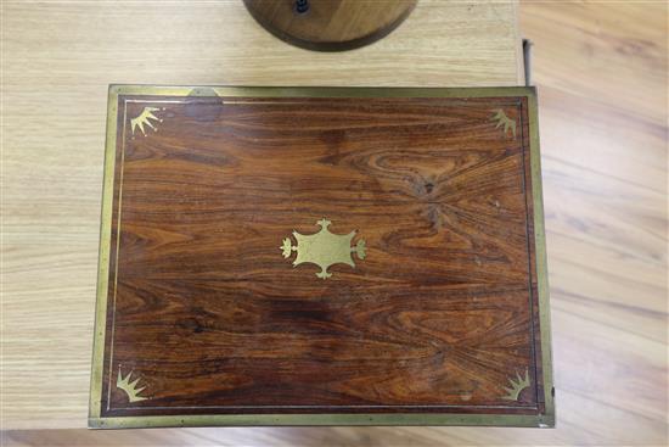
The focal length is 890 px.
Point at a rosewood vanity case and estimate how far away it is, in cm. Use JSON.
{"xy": [322, 257], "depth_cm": 67.2}
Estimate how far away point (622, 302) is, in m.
0.84
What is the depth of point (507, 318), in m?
0.67
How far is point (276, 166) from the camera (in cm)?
68.3
